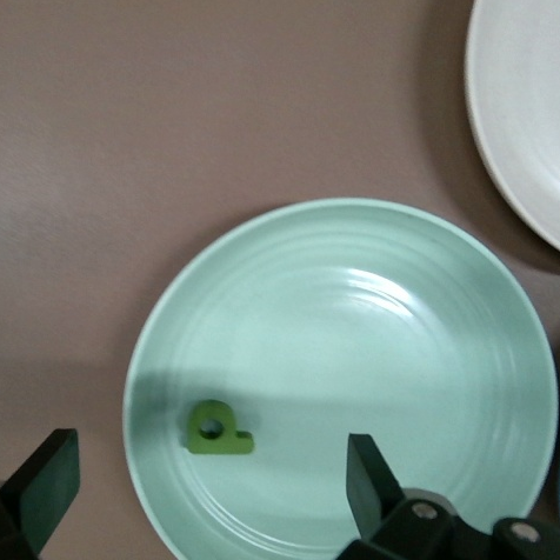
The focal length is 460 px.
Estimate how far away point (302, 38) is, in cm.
21.7
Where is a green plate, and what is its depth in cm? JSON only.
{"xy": [393, 325], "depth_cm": 22.4}
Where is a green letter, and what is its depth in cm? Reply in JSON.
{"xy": [214, 427], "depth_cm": 22.2}
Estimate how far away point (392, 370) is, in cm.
22.6
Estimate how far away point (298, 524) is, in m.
0.23
